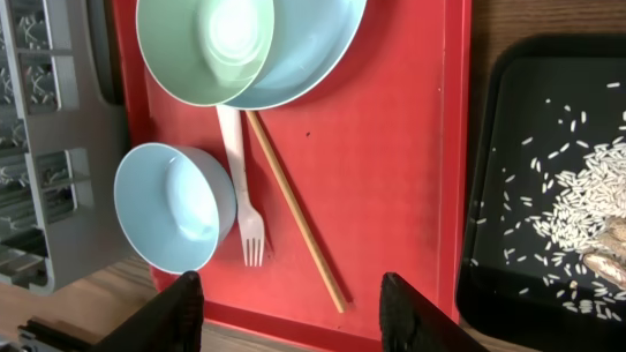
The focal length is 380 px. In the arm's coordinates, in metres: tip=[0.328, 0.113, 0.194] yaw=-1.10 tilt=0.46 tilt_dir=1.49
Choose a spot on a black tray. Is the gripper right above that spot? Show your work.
Black tray: at (559, 67)
Where the gripper would land: (397, 151)
Offset right in the image ≈ 0.093 m
Offset up in the image ≈ 0.060 m
Image right, in the arm's axes = (cos(yaw), sin(yaw)) = (cos(-1.10), sin(-1.10)) = (0.454, -0.891)
Image up, in the arm's axes = (-sin(yaw), cos(yaw)) = (0.891, 0.454)
Move = offset right * image right + offset up * image up = 0.093 * (0.454, -0.891) + 0.060 * (0.891, 0.454) = (0.096, -0.056) m
Goal = tip + move = (0.328, 0.113) + (0.096, -0.056) = (0.424, 0.057) m
Distance to move = sqrt(0.096^2 + (-0.056)^2) = 0.111 m
Lined up (within 0.02 m)? 0.111 >= 0.02, so no
